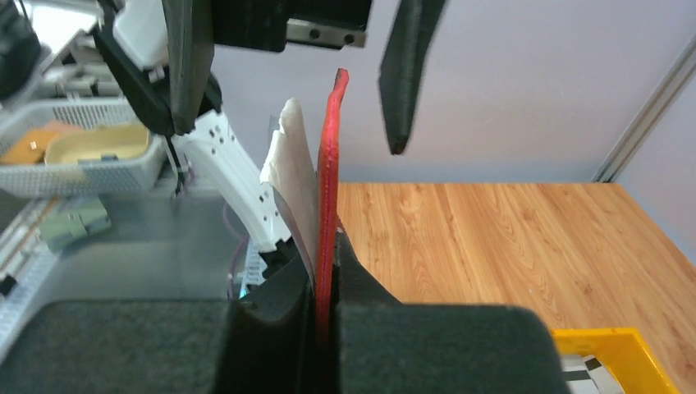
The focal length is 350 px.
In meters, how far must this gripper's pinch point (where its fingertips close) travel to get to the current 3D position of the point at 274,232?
0.345

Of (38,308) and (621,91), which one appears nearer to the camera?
(38,308)

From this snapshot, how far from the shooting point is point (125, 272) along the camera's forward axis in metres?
0.614

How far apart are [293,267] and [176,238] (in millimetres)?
650

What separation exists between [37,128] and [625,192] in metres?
1.362

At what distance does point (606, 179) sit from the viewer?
0.867m

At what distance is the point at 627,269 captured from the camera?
2.175 ft

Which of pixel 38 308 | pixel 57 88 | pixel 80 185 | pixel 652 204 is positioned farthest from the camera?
pixel 57 88

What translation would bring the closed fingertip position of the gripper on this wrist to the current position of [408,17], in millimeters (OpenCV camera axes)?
(34, -97, 4)

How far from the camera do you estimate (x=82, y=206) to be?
0.686 metres

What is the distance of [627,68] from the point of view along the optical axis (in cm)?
68.9

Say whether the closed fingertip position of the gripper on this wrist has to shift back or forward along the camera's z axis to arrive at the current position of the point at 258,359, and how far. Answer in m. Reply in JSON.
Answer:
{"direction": "back", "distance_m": 0.104}

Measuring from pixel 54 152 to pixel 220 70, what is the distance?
0.380 metres

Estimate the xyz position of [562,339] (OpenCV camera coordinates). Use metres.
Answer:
(0.305, 0.202, 0.490)

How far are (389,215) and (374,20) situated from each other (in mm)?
372

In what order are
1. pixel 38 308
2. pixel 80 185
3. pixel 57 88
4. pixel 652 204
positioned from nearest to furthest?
pixel 38 308, pixel 80 185, pixel 652 204, pixel 57 88

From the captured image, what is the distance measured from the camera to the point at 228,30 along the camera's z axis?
0.186m

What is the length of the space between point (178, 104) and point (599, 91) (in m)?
0.852

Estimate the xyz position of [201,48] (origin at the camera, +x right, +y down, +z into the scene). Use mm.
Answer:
(-59, -60, 143)

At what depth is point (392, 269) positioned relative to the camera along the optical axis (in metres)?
0.644

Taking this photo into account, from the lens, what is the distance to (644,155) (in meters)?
0.783

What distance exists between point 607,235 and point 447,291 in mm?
389

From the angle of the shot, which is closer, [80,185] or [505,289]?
[505,289]

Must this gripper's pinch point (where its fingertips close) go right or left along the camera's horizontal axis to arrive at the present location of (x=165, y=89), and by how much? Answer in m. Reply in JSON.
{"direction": "left", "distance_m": 0.202}

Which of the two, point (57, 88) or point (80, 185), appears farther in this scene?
point (57, 88)

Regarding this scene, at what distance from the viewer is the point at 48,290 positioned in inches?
22.92

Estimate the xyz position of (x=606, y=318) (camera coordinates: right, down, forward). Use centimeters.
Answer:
(44.0, 20.9, 58.8)
